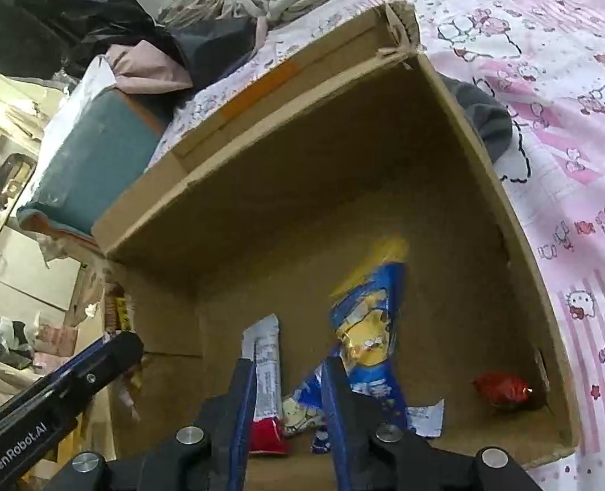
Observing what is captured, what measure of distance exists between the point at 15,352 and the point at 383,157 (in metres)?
2.491

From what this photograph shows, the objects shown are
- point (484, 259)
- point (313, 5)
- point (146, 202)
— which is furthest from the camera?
point (313, 5)

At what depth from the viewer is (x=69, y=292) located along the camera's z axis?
7.482ft

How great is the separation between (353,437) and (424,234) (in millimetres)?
176

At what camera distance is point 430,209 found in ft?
0.748

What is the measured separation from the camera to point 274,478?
16.3cm

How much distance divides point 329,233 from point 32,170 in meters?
3.163

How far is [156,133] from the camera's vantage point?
0.847 meters

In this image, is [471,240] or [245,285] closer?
[471,240]

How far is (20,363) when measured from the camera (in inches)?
63.84

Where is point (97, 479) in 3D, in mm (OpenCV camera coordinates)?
(-44, 50, 53)

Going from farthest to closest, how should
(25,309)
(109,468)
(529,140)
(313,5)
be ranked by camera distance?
(25,309)
(313,5)
(529,140)
(109,468)

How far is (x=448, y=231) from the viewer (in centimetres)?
21.7

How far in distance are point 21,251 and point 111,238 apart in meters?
2.608

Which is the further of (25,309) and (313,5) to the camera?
(25,309)

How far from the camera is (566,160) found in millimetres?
191

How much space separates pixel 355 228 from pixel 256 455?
0.184 metres

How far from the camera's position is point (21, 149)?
2215mm

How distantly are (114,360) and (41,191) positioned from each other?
50.6cm

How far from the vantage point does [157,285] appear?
30.1cm

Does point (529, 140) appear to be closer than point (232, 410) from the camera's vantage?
No

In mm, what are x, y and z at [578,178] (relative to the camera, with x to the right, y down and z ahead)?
(187, -51, 181)

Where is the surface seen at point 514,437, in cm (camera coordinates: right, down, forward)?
(9.4, 7.9, 11.4)
